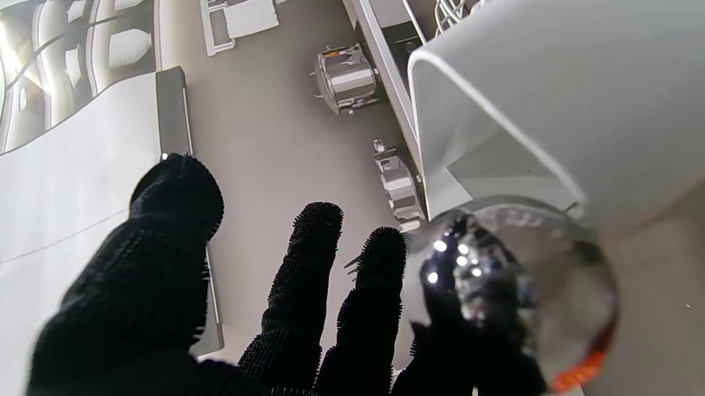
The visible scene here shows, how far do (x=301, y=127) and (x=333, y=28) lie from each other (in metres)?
0.213

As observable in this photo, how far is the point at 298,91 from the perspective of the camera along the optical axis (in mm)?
553

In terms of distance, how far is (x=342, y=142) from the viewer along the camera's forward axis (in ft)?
1.689

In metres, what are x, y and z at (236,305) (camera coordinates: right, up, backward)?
(-0.168, -0.156, -0.449)

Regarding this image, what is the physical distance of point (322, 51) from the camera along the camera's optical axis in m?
0.580

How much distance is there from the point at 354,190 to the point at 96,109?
0.529 m

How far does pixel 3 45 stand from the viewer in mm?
731

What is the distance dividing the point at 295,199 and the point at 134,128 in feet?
1.086

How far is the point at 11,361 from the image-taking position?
47.0 centimetres

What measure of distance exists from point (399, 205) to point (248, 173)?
24.4 cm

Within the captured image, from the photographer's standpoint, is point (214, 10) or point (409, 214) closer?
point (409, 214)

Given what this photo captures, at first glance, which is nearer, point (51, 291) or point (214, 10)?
point (51, 291)

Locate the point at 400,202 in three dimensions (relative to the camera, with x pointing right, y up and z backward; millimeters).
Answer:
(70, -7, -476)

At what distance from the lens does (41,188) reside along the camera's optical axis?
0.583 metres

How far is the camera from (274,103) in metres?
0.547

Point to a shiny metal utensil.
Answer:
[501, 290]

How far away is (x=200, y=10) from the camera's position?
2.109 ft
